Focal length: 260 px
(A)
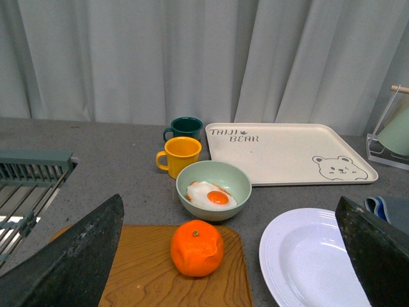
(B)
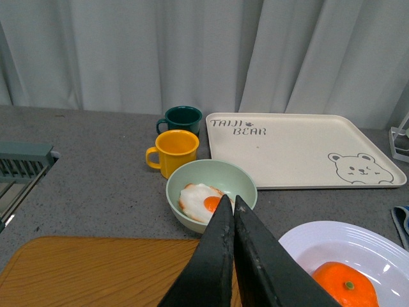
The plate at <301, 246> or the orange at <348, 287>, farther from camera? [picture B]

plate

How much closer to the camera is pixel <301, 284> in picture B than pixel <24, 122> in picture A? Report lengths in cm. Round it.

68

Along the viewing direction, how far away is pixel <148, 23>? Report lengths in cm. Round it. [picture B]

55

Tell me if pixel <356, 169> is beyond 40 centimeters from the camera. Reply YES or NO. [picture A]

YES

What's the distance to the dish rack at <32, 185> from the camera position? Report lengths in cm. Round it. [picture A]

59

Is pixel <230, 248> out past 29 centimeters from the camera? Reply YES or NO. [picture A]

YES

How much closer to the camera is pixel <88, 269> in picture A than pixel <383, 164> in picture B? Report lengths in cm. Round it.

47

